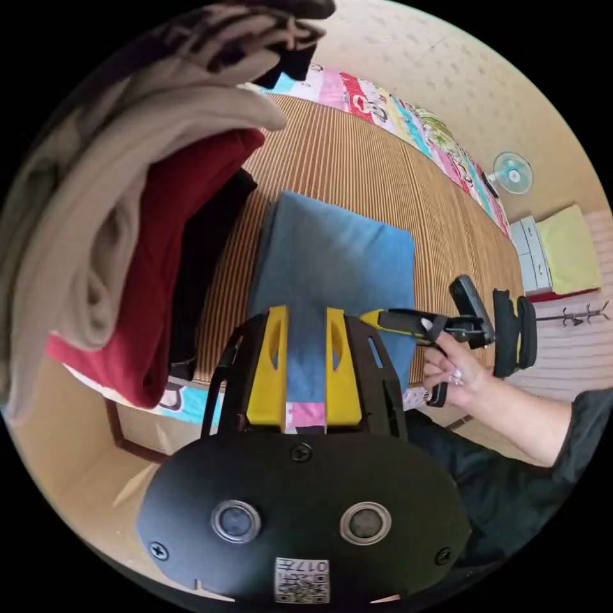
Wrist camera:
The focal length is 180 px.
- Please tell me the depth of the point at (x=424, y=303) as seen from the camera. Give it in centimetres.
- 35.4 cm
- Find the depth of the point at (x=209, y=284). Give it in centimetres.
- 23.4 cm
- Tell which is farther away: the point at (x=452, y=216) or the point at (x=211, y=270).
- the point at (x=452, y=216)
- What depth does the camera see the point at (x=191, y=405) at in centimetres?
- 22.0 cm
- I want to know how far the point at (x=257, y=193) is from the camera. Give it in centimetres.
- 26.2 cm
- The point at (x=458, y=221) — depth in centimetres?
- 45.6 cm
